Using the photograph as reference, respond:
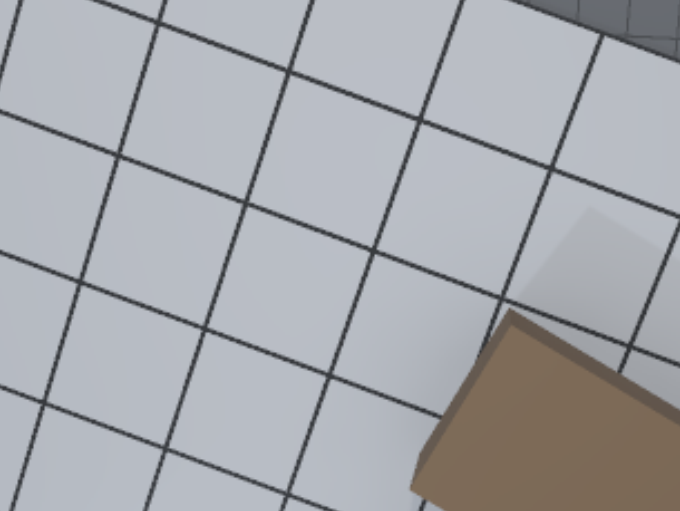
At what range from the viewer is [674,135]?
164 mm

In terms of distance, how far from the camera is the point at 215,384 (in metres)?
0.20

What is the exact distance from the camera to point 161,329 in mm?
197

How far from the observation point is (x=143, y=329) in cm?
19.8

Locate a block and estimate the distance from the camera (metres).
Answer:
[620,489], 0.152 metres

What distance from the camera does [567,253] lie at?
172 millimetres
